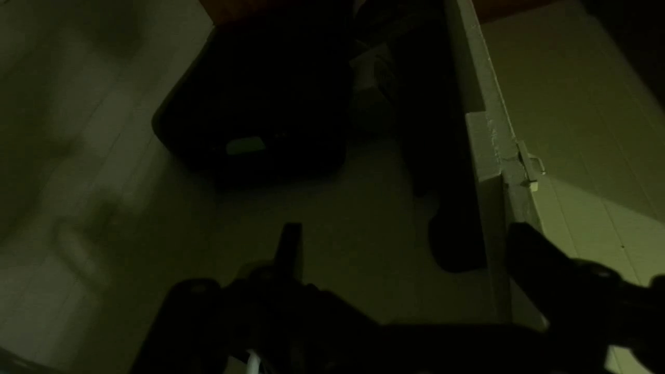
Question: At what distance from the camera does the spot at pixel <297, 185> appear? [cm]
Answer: 121.1 centimetres.

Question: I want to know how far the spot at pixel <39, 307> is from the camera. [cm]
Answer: 73.4 centimetres.

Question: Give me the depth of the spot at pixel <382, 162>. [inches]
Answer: 45.1 inches.

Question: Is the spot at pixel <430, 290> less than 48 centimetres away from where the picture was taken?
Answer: Nope.

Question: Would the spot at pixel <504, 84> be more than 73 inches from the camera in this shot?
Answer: Nope.

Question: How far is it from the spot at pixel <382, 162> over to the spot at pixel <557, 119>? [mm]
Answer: 482 millimetres.

